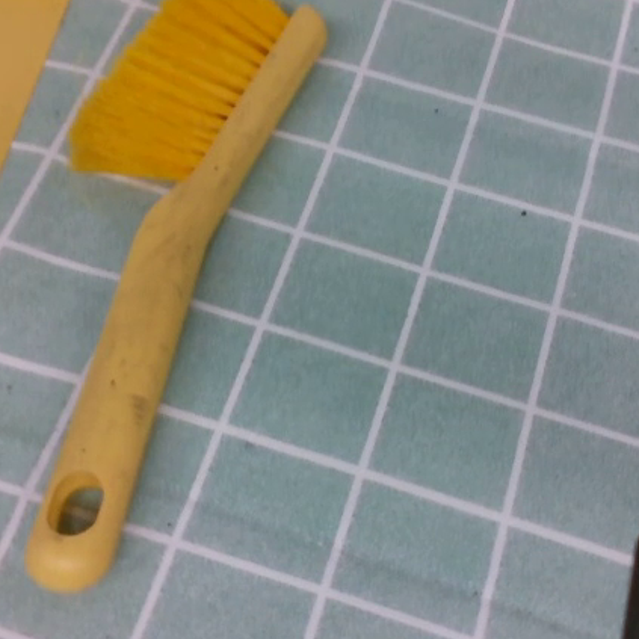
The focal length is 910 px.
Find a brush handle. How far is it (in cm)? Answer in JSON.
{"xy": [101, 453], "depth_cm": 27.6}
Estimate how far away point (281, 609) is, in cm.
28.0
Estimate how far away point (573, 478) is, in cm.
30.5
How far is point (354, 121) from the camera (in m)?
0.360
